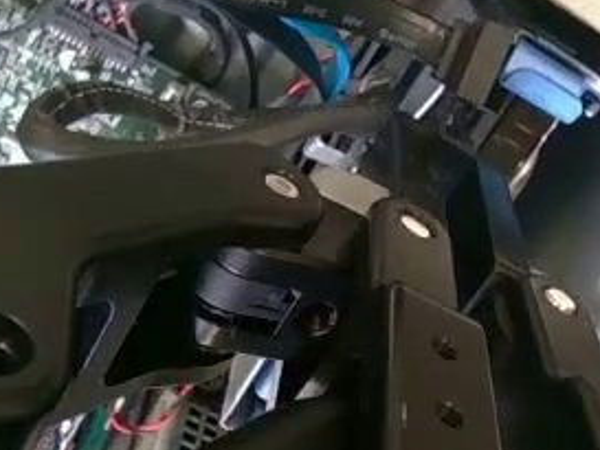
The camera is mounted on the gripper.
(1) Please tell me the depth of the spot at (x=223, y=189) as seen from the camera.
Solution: roughly 109 millimetres
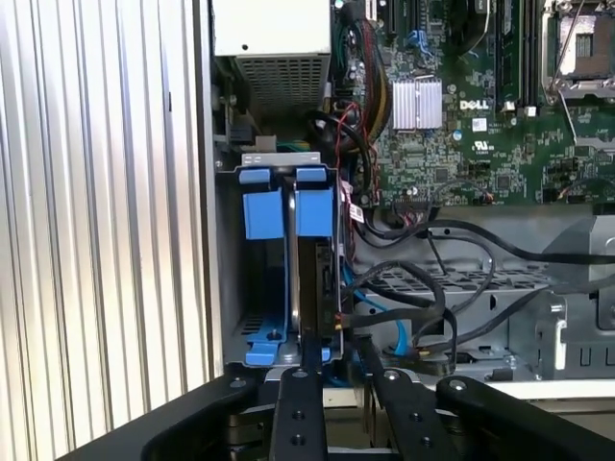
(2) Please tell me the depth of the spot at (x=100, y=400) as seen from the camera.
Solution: roughly 370 millimetres
